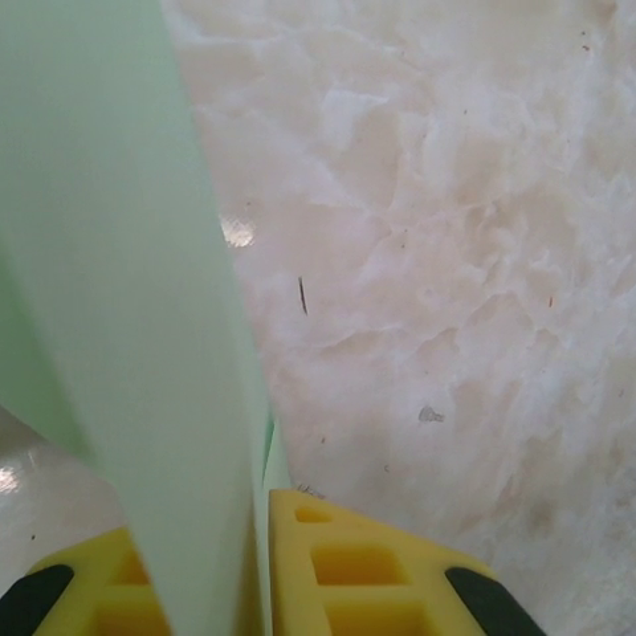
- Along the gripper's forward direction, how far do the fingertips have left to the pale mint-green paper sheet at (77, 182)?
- about 2.9 centimeters
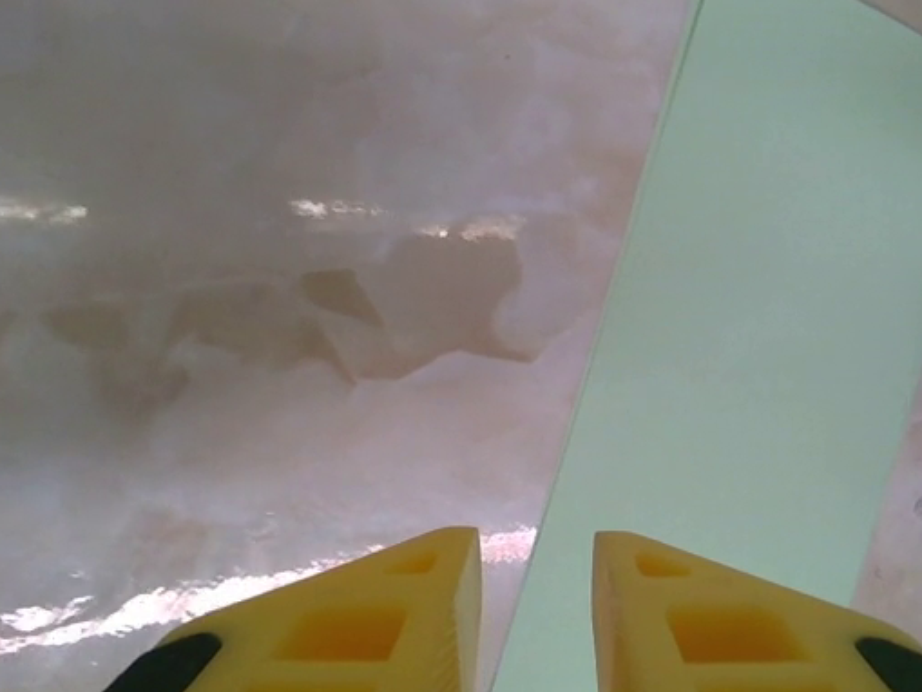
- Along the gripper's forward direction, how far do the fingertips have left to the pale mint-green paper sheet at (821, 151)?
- about 9.3 centimeters
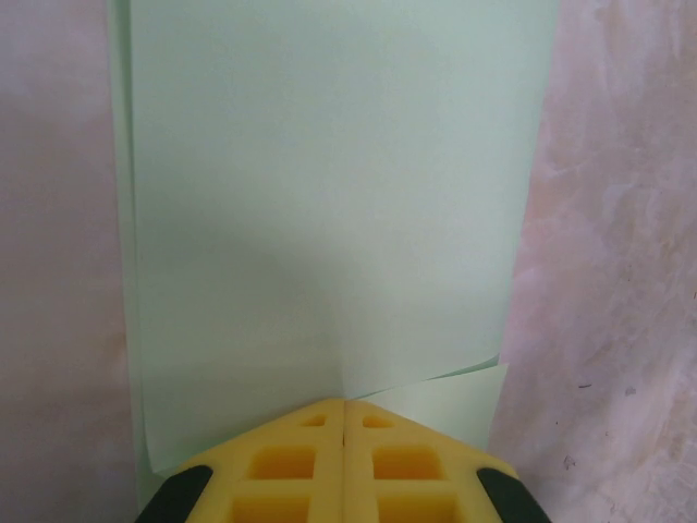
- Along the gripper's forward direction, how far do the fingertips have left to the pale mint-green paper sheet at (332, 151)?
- about 1.2 centimeters
